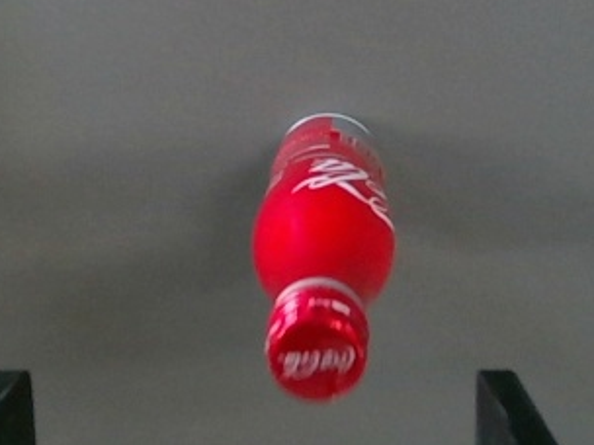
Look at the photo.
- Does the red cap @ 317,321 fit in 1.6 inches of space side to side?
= Yep.
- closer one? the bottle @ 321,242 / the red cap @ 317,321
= red cap
